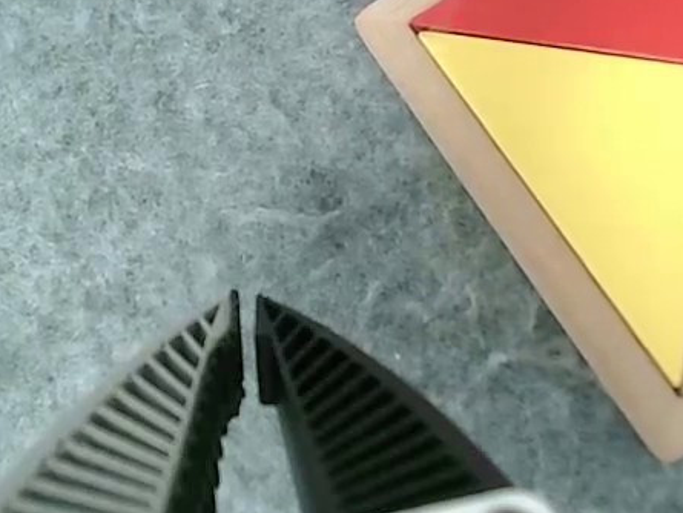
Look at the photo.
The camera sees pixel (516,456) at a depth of 15.8 cm.
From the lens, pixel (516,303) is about 16.2 cm away.
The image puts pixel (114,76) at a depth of 18.9 cm.
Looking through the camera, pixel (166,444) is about 9.0 cm away.
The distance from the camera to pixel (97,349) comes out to 17.9 cm.
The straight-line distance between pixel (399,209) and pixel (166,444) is 9.5 cm.
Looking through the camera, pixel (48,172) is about 18.9 cm away.
